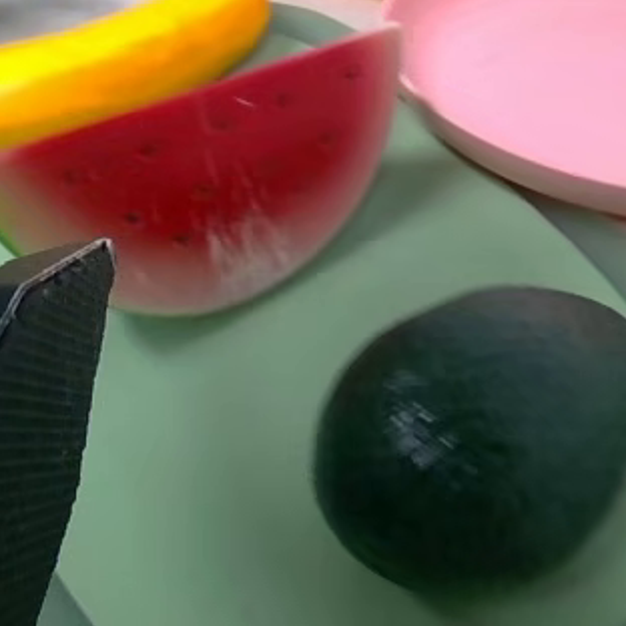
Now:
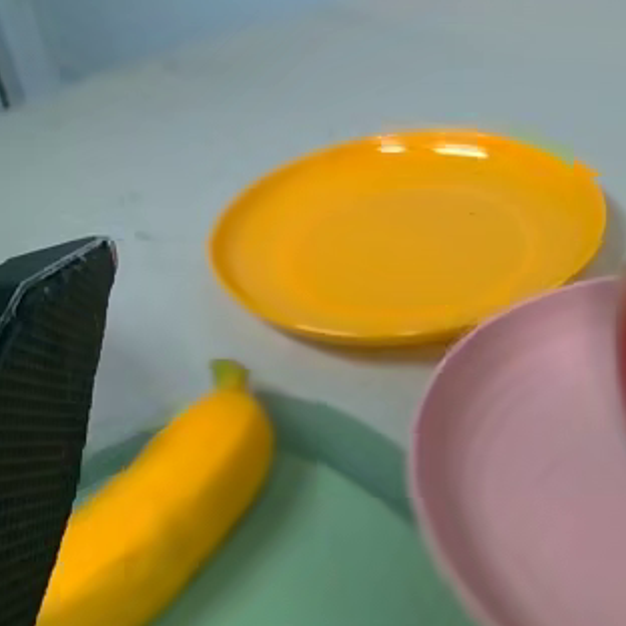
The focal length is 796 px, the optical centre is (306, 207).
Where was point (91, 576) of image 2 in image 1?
[120, 52]
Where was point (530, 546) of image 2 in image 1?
[466, 87]
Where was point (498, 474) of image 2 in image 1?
[450, 49]
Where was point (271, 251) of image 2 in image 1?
out of view
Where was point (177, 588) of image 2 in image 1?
[185, 83]
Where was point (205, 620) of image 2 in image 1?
hidden
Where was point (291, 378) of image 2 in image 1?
out of view
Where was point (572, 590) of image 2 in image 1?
[492, 110]
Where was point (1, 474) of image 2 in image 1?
on the gripper
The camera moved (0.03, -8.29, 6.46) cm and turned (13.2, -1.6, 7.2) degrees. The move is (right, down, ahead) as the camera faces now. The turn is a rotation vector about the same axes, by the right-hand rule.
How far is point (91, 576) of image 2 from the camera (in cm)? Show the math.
Same point in image 1: (120, 52)
Lens distortion: small
With the camera's turn undone = (120, 52) rotated by (-13.2, 1.6, -7.2) degrees = (140, 260)
Shift in y = 260 - 576 = -316 px
Pixels from centre = 260 - 207 = 53 px
Depth = (focal length × move down - pixels from centre × move ahead) / shift = (796 × (-8.29) - 53 × 6.46) / (-316) = (-6598.84 - 342.38) / (-316) = -6941.22 / (-316) = 22.0 cm
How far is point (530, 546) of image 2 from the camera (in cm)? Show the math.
Same point in image 1: (466, 87)
Lens distortion: small
With the camera's turn undone = (466, 87) rotated by (-13.2, 1.6, -7.2) degrees = (483, 250)
Shift in y = 250 - 546 = -296 px
Pixels from centre = 250 - 207 = 43 px
Depth = (focal length × move down - pixels from centre × move ahead) / shift = (796 × (-8.29) - 43 × 6.46) / (-296) = (-6598.84 - 277.78) / (-296) = -6876.62 / (-296) = 23.2 cm
